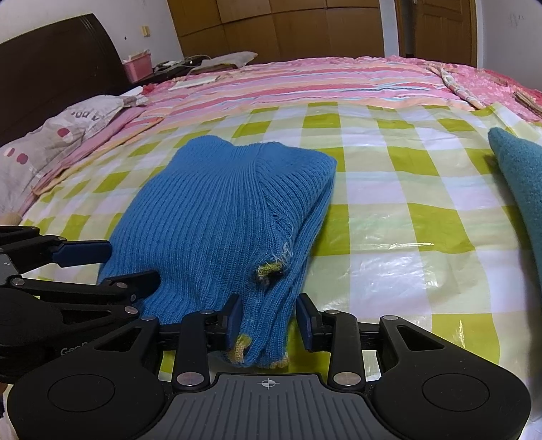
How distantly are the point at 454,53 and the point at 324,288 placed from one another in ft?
9.883

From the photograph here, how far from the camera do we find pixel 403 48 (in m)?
1.988

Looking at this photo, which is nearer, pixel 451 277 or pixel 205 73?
pixel 451 277

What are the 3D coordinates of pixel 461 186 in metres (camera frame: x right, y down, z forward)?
(0.204, -0.039, 0.233)

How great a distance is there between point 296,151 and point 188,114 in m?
0.510

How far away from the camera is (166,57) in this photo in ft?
5.926

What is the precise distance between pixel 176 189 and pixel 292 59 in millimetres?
2152

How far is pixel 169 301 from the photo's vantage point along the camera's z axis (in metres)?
0.162

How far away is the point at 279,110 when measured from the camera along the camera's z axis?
0.471m

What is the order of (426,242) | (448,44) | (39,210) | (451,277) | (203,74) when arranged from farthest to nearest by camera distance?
1. (448,44)
2. (203,74)
3. (39,210)
4. (426,242)
5. (451,277)

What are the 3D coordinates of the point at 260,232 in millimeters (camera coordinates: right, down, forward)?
(-7, 8, 169)

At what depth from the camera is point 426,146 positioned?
0.977 ft

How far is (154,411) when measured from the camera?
0.134 feet

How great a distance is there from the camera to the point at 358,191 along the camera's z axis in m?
0.252

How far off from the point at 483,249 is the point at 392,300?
101 millimetres

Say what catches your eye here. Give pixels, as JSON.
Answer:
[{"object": "yellow-trimmed cuff", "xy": [241, 347]}, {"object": "pillow", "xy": [46, 139]}]

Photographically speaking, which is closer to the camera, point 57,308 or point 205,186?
point 57,308

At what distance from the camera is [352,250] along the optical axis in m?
0.202
